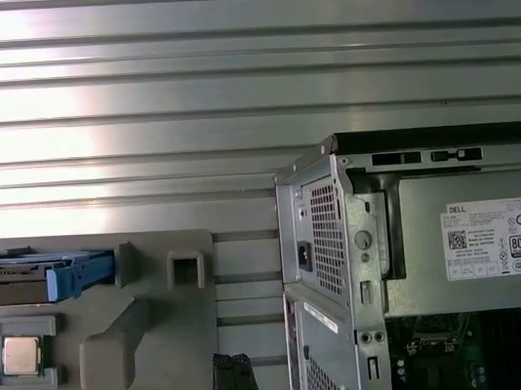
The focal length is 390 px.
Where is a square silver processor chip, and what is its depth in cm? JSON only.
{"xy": [20, 350], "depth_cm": 33.6}
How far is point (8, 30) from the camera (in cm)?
37.1
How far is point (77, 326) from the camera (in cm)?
35.0
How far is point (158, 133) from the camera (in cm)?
36.9
